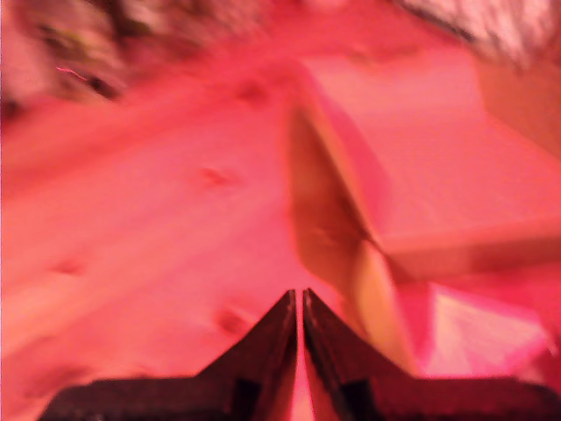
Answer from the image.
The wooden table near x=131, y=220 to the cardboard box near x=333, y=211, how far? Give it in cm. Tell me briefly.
Looks like 18.5 cm.
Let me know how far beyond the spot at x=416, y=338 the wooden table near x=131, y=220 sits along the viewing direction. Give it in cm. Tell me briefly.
Something like 6.9 cm.
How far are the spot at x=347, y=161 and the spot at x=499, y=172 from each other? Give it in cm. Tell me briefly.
Best guess: 12.9 cm.
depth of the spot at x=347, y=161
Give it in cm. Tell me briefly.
I'd estimate 33.6 cm.
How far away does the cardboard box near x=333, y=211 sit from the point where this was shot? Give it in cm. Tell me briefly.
Depth: 37.1 cm.
